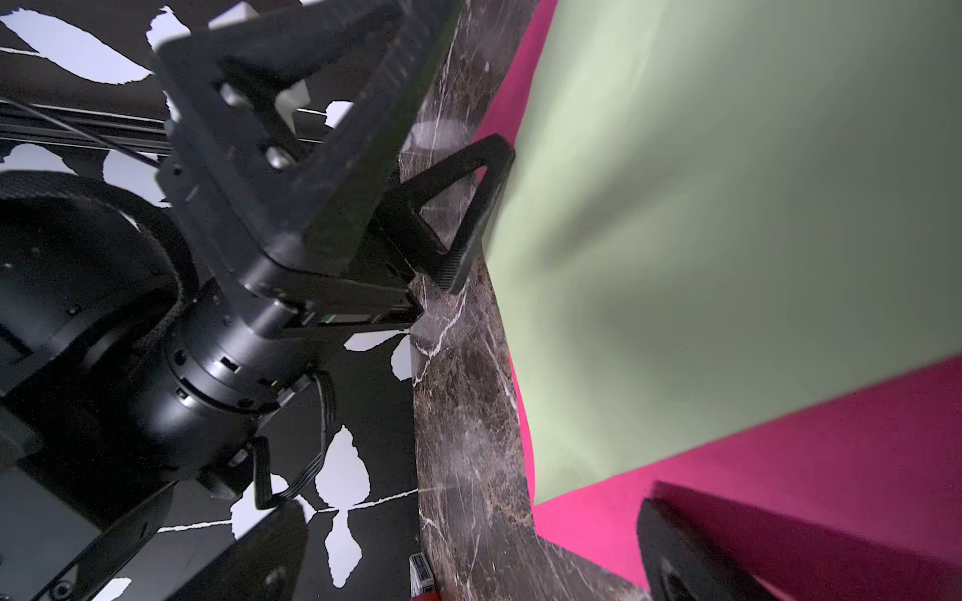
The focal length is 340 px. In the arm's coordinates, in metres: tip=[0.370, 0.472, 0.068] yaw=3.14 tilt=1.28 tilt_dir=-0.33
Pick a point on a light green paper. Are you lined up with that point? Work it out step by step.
Light green paper: at (723, 245)
Going straight down, the gripper lands at: (618, 470)
Offset right in the image ≈ 0.025 m
Offset up in the image ≈ 0.066 m
Image right, in the arm's axes = (cos(yaw), sin(yaw)) = (cos(3.14), sin(3.14)) = (-1.000, 0.002)
Image up, in the arm's axes = (-sin(yaw), cos(yaw)) = (-0.002, -1.000)
Move = offset right · image right + offset up · image up = 0.025 · (-1.000, 0.002) + 0.066 · (-0.002, -1.000) = (-0.025, -0.066) m
Goal = tip + move = (0.370, 0.472) + (-0.025, -0.066) = (0.345, 0.406) m
Distance to move = √((-0.025)² + (-0.066)²) = 0.071 m
Lined up (within 0.02 m)? 0.071 ≥ 0.02, so no
